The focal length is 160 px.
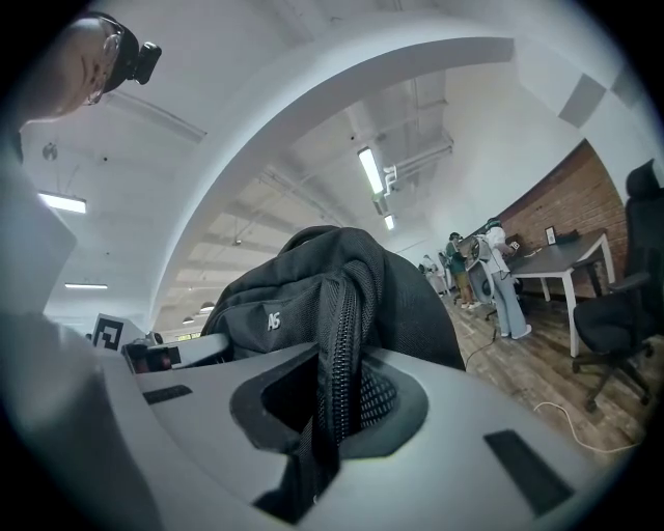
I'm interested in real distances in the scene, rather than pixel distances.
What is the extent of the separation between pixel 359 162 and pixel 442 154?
5.038 feet

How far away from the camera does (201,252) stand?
3904 millimetres

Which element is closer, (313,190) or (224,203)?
(224,203)

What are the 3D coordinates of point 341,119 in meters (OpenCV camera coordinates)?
(0.131, -2.103, 1.803)

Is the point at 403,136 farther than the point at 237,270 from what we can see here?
No

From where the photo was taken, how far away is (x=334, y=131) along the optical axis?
197.5 cm

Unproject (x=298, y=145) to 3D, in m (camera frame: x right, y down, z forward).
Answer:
(-0.536, -1.848, 2.074)

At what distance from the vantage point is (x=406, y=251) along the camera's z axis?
5844 millimetres

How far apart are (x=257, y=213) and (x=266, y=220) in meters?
0.324

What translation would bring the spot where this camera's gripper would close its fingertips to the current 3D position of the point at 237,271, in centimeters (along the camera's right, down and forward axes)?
(-369.5, 20.4, 543.1)

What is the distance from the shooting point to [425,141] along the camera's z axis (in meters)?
2.173

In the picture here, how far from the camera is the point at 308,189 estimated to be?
3.017 metres

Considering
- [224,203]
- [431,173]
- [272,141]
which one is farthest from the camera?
[431,173]

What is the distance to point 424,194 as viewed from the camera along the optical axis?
405.5cm

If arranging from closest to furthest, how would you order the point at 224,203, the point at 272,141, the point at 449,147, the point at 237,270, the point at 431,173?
the point at 272,141 < the point at 224,203 < the point at 449,147 < the point at 431,173 < the point at 237,270

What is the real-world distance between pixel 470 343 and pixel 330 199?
390.5 cm

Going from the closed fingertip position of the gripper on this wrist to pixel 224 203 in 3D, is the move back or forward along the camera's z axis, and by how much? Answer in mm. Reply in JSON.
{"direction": "forward", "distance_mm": 962}

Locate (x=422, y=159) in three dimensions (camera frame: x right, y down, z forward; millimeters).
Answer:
(1537, -1804, 2178)

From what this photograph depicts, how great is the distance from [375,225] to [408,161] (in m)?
3.777

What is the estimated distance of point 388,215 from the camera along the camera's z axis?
166.28 inches

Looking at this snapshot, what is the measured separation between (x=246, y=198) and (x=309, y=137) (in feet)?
5.831

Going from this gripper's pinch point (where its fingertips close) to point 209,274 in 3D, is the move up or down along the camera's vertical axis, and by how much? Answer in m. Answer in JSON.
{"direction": "down", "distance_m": 0.302}

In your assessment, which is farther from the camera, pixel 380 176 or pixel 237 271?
pixel 237 271

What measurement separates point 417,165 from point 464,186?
105.9 centimetres

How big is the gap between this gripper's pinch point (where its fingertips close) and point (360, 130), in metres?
2.782

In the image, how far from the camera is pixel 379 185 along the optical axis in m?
2.682

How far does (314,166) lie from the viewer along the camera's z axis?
2.588 meters
